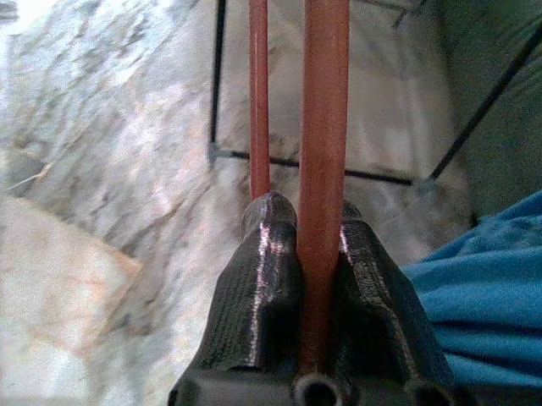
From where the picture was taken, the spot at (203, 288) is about 717 mm away.
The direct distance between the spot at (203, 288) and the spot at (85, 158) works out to 400 mm.
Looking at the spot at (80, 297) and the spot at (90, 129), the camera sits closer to the spot at (80, 297).
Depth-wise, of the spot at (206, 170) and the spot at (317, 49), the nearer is the spot at (317, 49).
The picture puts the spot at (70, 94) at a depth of 827 mm.
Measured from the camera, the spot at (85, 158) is 777 mm away.
